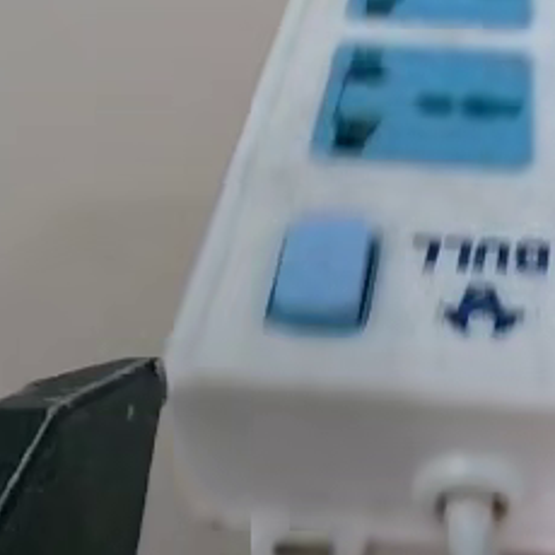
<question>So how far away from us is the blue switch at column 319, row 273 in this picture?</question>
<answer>12.8 centimetres</answer>
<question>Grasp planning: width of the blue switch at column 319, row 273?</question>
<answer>1.3 centimetres</answer>
